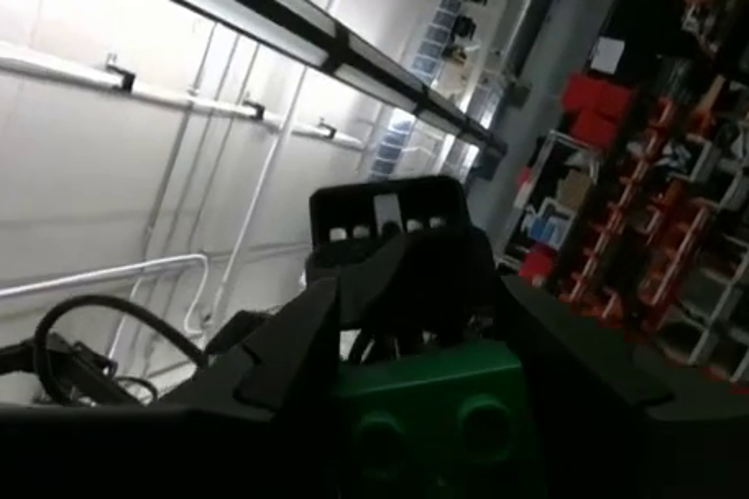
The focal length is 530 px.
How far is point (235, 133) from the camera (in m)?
3.144
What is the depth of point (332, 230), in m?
0.205
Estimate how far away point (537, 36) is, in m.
4.978
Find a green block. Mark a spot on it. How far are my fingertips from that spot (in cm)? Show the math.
Where the fingertips would meet: pixel (415, 298), depth ≈ 10.9 cm
Green block: pixel (436, 402), depth ≈ 8.2 cm
Ahead = object depth − fingertip depth = 8.2 − 10.9 = -2.7 cm
Right of the fingertips ≈ 0.1 cm
Down from the fingertips ≈ 1.2 cm
Distance = √(ahead² + right² + down²) = √((-2.7)² + 0.1² + 1.2²) = 3.0 cm
